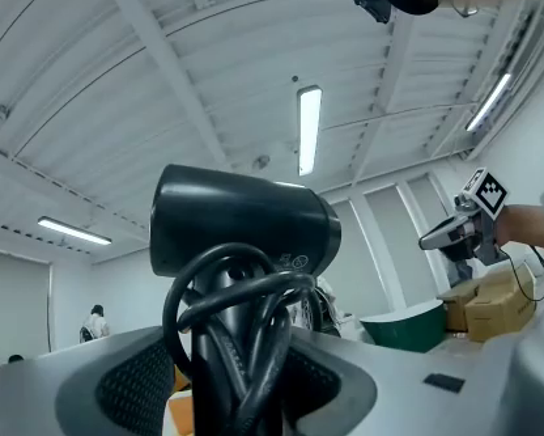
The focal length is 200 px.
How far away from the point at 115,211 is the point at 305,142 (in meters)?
2.800

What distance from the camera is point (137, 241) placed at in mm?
3432

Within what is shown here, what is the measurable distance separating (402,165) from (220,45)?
3818 millimetres

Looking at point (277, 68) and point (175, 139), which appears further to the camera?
point (175, 139)

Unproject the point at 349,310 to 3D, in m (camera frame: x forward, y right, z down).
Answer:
(3.145, 1.355, 1.522)

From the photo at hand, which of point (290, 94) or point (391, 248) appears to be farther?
point (391, 248)

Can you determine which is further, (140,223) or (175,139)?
(140,223)

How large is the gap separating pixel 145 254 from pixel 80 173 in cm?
244.0

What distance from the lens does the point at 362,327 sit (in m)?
2.673

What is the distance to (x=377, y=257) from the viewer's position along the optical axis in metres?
3.338

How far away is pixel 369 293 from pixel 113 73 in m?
4.279

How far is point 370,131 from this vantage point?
258.9cm

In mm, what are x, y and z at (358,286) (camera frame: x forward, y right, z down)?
(3273, 1516, 1130)

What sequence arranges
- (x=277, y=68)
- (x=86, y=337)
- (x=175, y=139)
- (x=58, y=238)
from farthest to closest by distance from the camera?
1. (x=58, y=238)
2. (x=86, y=337)
3. (x=175, y=139)
4. (x=277, y=68)

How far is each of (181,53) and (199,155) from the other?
3.710 feet

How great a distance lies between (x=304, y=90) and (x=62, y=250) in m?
5.105

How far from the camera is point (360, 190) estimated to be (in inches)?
147.82

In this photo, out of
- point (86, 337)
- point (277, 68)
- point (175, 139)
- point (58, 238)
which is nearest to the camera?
point (277, 68)

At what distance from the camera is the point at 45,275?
2.198 m

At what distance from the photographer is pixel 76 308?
103.90 inches

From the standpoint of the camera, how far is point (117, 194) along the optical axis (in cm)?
209.6

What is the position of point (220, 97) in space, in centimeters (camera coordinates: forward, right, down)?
(155.8, -41.0, -107.2)

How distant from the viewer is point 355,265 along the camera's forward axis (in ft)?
11.147
